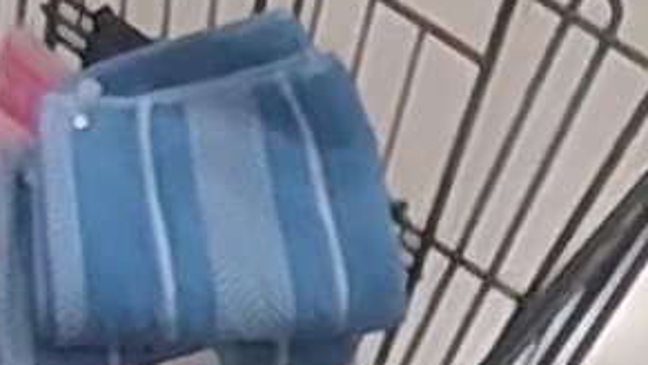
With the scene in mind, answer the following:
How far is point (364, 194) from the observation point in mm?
839

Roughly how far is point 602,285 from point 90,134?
275 mm

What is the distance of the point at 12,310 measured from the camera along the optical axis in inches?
33.13

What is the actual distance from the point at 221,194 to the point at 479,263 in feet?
0.505

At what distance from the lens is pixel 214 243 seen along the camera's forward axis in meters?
0.843

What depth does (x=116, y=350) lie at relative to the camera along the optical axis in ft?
2.685

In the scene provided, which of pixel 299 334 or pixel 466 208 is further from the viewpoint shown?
pixel 466 208

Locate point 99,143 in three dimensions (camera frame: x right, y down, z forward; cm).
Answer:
(-11.7, -2.0, 86.5)

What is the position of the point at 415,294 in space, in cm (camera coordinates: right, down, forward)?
(5.2, 6.4, 94.7)

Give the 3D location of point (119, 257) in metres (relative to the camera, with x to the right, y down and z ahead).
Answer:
(-0.101, 0.037, 0.821)

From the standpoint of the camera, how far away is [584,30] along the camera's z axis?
809 mm

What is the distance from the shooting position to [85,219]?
83.6 centimetres

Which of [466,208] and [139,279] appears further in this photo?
[466,208]

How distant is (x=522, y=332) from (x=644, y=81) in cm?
14.3

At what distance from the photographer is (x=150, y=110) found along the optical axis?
873 mm

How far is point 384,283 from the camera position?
2.678 feet

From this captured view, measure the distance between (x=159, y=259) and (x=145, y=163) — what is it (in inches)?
2.44

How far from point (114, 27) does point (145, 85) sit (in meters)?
0.092

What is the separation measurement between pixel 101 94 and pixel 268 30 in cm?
10.0

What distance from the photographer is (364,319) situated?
0.818 m
